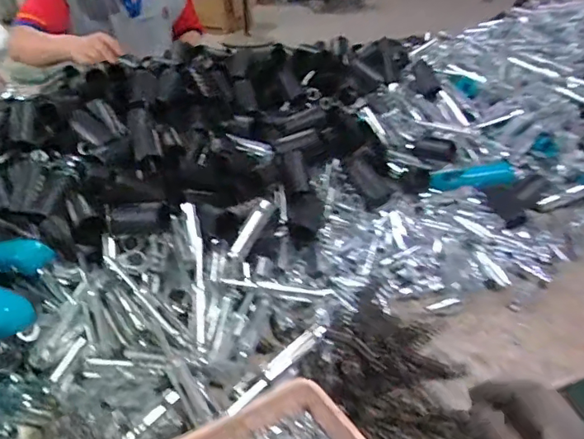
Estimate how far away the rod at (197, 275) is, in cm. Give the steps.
Edge pixels: (188, 202), (204, 344)
Real span ≈ 15.4 cm
Span in the image = sqrt((204 - 188)^2 + (344 - 202)^2) = 143 px
Focal length ≈ 510 px
Distance = focal length * real span / span in the image = 510 * 15.4 / 143 = 54.9 cm
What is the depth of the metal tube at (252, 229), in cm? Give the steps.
Edge pixels: (269, 200), (233, 257)
Real span ≈ 7.7 cm
Span in the image = sqrt((269 - 233)^2 + (257 - 200)^2) = 67 px
Distance = focal length * real span / span in the image = 510 * 7.7 / 67 = 58.6 cm
